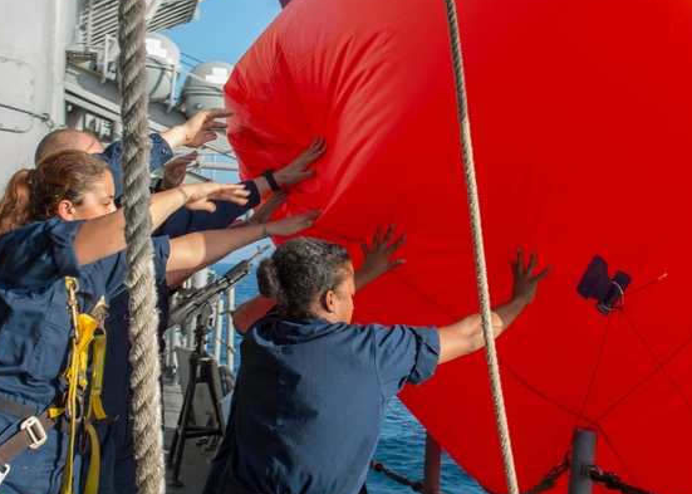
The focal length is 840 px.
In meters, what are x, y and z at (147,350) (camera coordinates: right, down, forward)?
(-0.28, 0.15, 1.21)

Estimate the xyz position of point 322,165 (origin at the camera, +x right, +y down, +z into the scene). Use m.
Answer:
(-0.09, -0.30, 3.10)

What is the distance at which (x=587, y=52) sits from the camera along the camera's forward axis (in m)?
2.31

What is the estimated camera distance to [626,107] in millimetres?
2275

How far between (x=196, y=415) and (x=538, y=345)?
478cm

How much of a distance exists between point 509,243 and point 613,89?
0.56 metres

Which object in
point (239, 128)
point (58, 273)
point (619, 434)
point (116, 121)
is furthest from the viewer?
point (116, 121)

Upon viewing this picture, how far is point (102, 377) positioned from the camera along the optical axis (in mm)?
2704

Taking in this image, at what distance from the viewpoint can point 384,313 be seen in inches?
126

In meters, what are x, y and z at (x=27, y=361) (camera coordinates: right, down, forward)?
(-0.87, 0.31, 2.34)

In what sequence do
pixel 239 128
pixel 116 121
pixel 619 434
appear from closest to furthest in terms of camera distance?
pixel 619 434, pixel 239 128, pixel 116 121

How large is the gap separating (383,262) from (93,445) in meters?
1.07

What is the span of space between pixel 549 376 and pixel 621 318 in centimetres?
34

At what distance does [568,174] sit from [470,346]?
0.56 metres

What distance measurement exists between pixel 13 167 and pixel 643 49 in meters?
6.84

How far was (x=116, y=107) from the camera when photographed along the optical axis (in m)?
10.1

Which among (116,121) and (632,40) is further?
(116,121)

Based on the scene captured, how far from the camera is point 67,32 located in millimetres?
8415

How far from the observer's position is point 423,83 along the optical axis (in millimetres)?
2475

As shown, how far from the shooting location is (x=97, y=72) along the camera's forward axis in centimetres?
1006

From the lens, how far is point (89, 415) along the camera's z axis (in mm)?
2632

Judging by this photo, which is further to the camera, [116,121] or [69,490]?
[116,121]

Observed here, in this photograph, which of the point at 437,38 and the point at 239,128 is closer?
the point at 437,38
